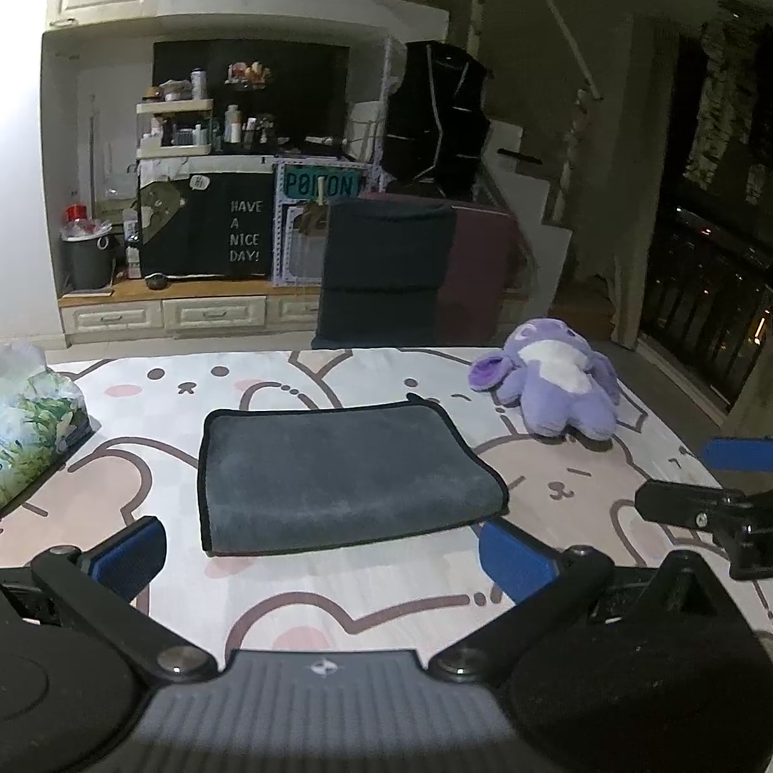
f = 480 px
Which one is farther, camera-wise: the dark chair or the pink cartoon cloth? The dark chair
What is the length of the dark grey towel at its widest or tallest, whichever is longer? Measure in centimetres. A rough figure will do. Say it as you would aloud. Thirty centimetres
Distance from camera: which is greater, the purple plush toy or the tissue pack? The purple plush toy
